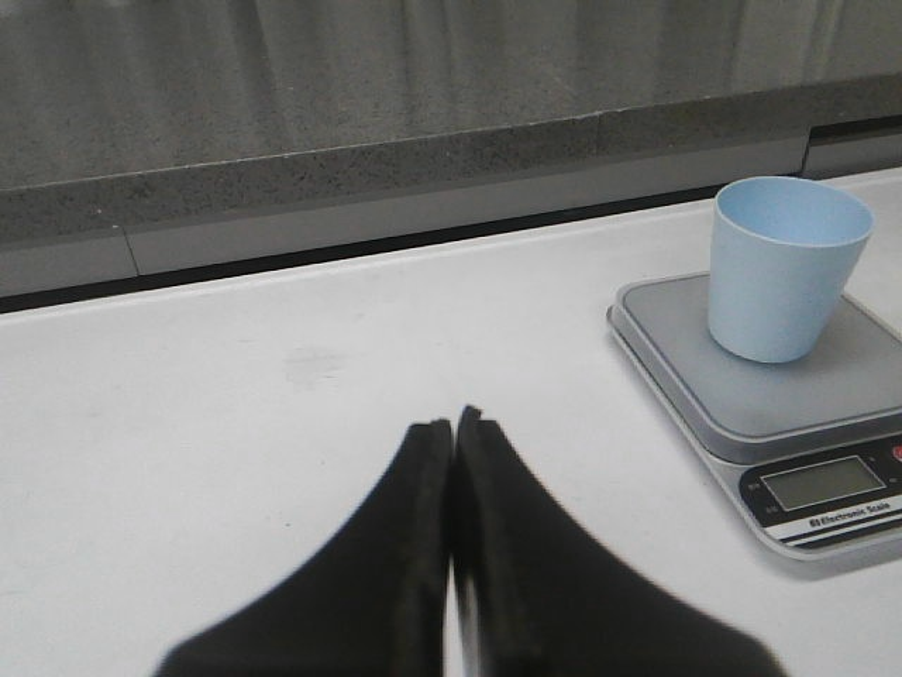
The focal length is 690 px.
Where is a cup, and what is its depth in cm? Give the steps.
Pixel: (771, 323)
Edge pixels: (782, 362), (796, 179)
Size in pixels = sqrt((796 - 782)^2 + (362 - 179)^2) = 184 px
Real size ≈ 10.2 cm
Depth = focal length * real size / size in pixels = 690 * 10.2 / 184 = 38.2 cm
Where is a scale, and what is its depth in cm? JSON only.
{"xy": [799, 437], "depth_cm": 35.0}
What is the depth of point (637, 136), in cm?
57.5
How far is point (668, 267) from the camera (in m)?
0.54
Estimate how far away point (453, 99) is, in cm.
60.0
